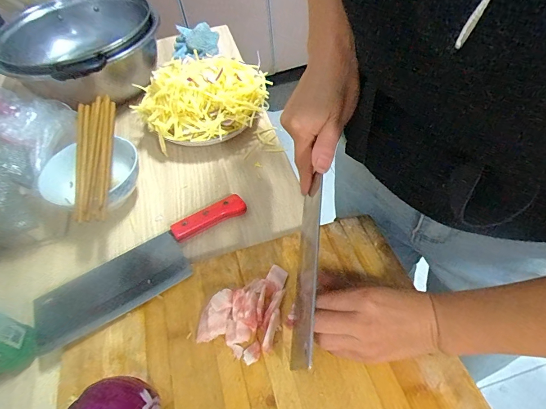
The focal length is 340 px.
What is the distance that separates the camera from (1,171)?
0.403 metres

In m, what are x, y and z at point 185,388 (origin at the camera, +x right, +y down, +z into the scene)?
(-0.080, 0.168, 0.306)

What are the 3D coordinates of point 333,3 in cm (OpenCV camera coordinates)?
(5.2, -17.5, 29.1)

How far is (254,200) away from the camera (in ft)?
1.540

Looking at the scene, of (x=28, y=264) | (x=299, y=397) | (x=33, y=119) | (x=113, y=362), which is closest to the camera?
(x=299, y=397)

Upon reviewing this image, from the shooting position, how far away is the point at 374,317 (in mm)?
270

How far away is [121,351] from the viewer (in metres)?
0.334

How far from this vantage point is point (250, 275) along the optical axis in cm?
37.1

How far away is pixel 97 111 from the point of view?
502 mm

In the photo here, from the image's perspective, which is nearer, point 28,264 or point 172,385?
point 172,385

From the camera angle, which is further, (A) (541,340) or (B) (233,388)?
(B) (233,388)

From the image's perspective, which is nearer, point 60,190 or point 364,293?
point 364,293

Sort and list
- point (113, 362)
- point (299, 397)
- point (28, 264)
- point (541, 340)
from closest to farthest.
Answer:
point (541, 340)
point (299, 397)
point (113, 362)
point (28, 264)

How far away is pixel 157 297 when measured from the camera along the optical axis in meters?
0.359

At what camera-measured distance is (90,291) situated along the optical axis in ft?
1.235

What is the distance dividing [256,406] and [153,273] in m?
0.178

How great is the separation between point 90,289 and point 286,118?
11.33 inches

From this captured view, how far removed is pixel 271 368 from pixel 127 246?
24.1 centimetres

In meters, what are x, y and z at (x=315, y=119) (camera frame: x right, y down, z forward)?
(0.037, -0.075, 0.293)

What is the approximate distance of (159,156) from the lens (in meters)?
0.531

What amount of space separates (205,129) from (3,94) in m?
0.308

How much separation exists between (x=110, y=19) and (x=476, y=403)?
843 millimetres

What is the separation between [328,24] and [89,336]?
1.249 feet
